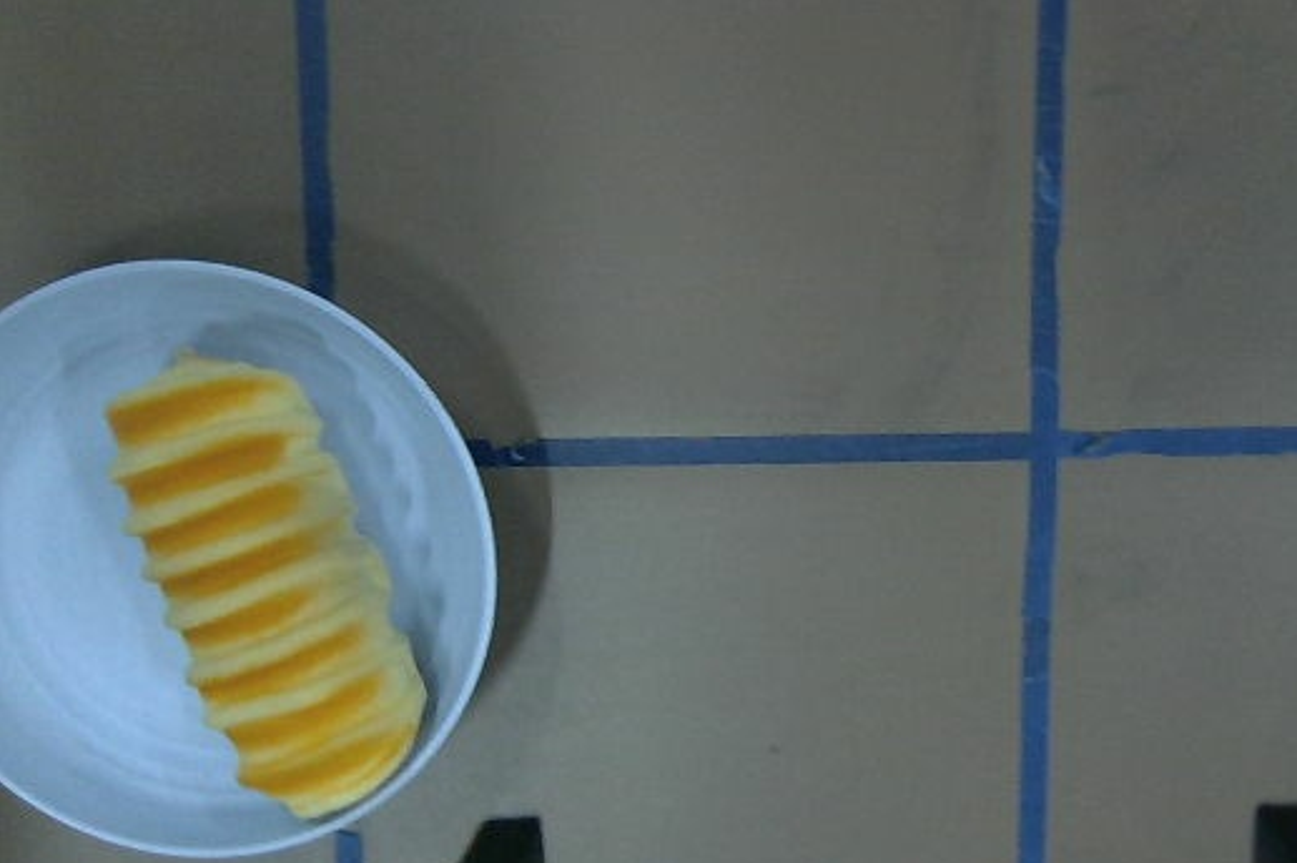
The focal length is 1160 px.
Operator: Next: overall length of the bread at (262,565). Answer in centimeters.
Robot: Estimated 15.1cm.
